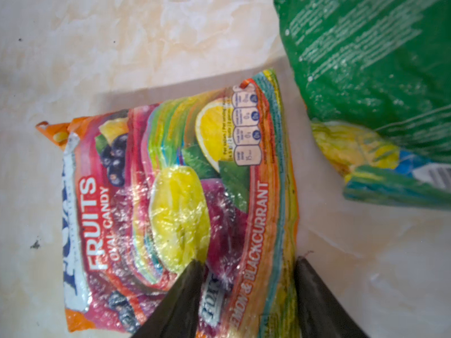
Quick sanity check: is the green pouch at <408, 73> closer than 5 cm to the end effector tips? Write 1 for yes and 0 for no.
0
